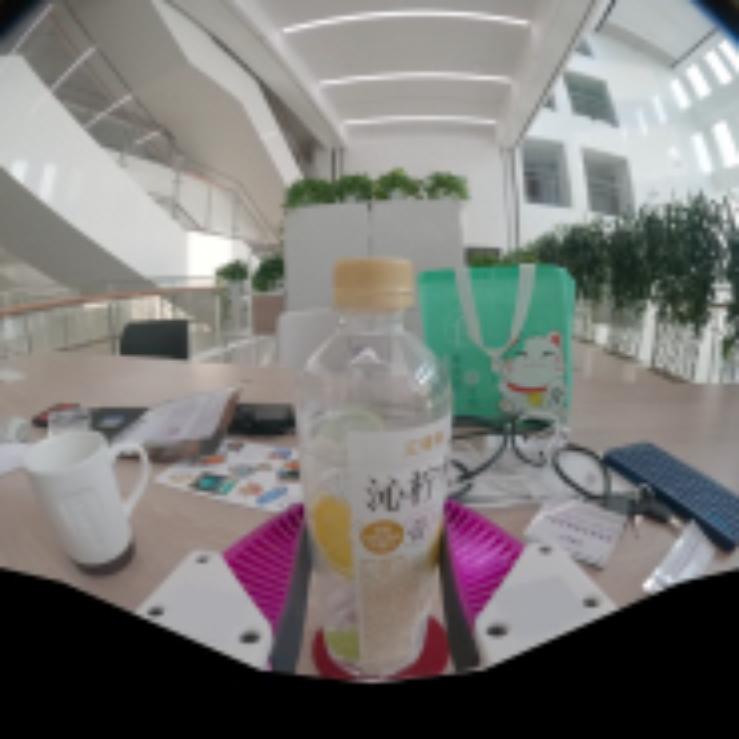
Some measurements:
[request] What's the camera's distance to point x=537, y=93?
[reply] 4.20 meters
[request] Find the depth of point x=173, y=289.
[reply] 4.07 meters
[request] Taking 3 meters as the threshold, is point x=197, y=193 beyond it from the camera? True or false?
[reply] true
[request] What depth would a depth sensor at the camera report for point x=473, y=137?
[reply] 6.20 meters
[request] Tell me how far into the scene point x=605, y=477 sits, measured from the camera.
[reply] 0.34 meters
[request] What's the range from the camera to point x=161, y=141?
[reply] 3.82 meters
